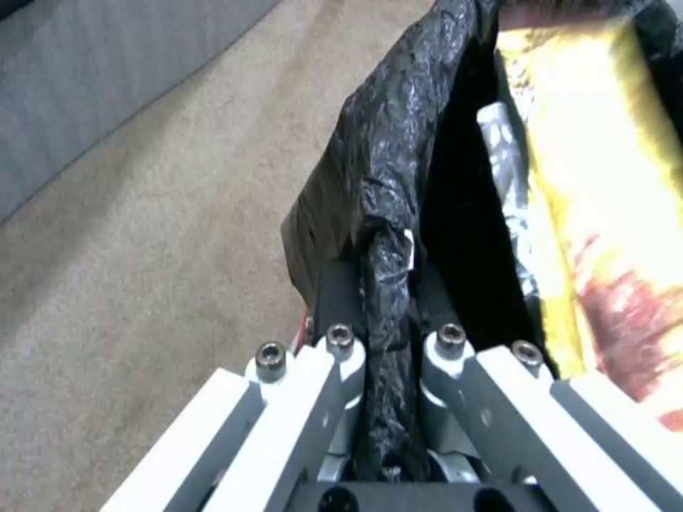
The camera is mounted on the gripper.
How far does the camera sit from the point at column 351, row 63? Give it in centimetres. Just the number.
75.8
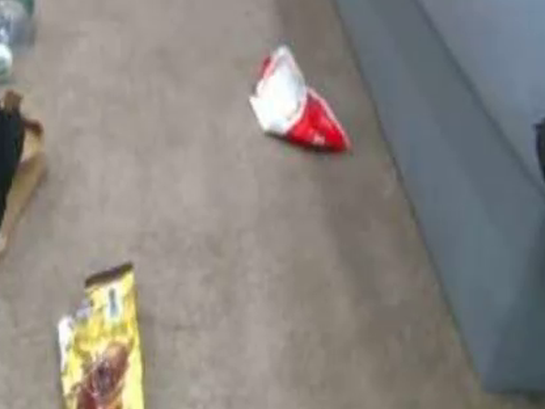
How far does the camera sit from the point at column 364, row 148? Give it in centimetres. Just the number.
88.5
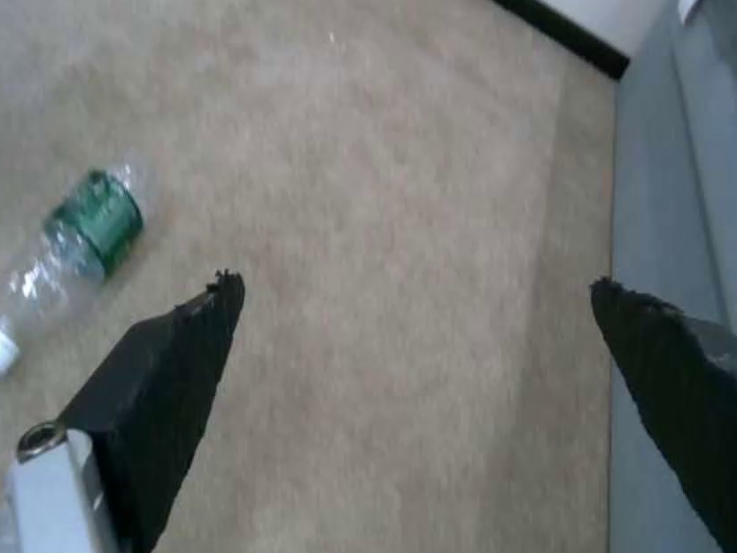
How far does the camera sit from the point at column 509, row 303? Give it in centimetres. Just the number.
55.2
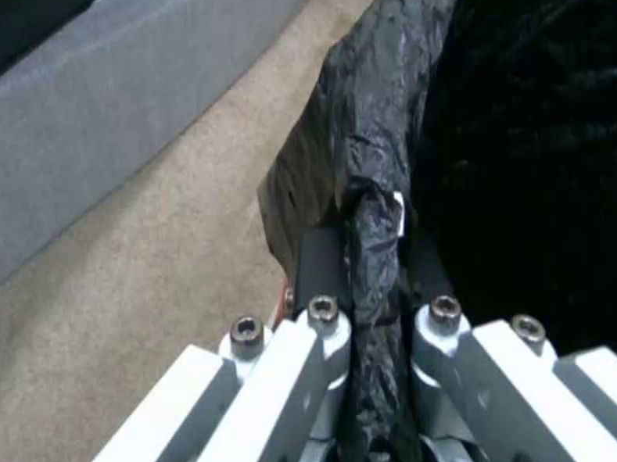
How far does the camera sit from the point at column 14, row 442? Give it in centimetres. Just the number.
38.0
